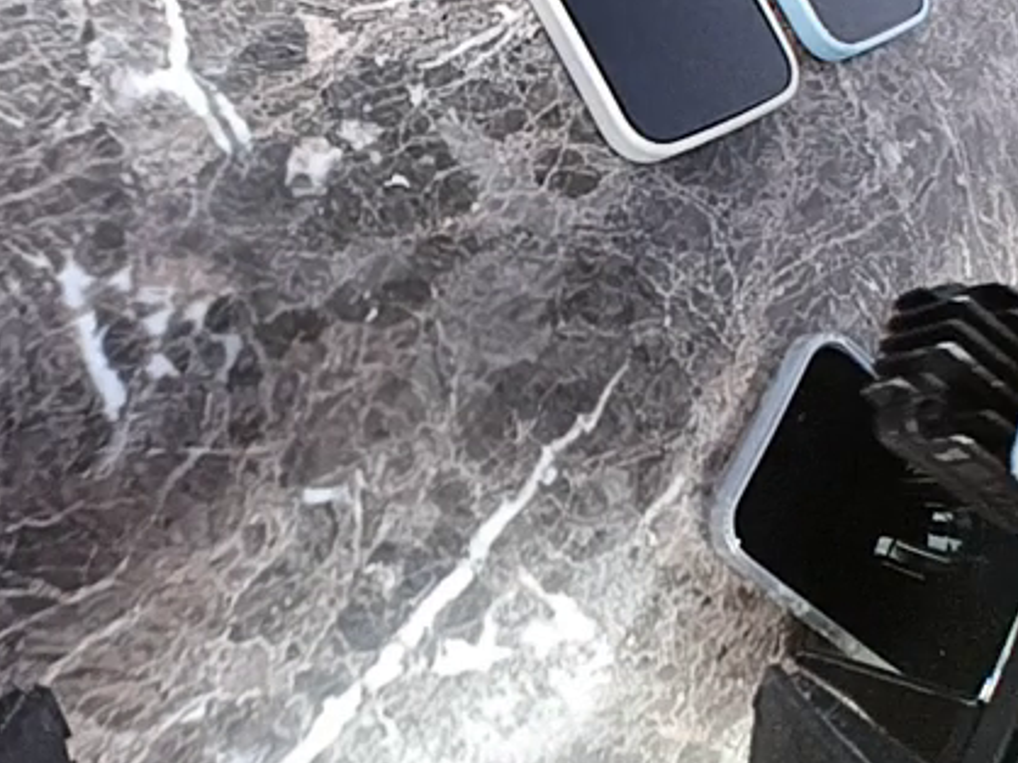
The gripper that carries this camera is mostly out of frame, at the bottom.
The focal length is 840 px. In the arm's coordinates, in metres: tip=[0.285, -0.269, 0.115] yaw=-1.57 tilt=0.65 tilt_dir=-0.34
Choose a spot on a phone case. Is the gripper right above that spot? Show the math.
Phone case: pixel (624, 137)
Going straight down, the gripper lands at: (305, 606)
Error right in the image ≈ 0.087 m
Error up in the image ≈ 0.120 m
Image right, in the arm's axes = (cos(yaw), sin(yaw)) = (cos(-1.57), sin(-1.57)) = (0.001, -1.000)
Image up, in the arm's axes = (-sin(yaw), cos(yaw)) = (1.000, 0.001)
Move = error right × image right + error up × image up = 0.087 × (0.001, -1.000) + 0.120 × (1.000, 0.001) = (0.120, -0.087) m
Goal = tip + move = (0.285, -0.269) + (0.120, -0.087) = (0.405, -0.356) m
Distance to move = √(0.120² + (-0.087)²) = 0.148 m
Lined up (within 0.02 m)? 0.148 ≥ 0.02, so no
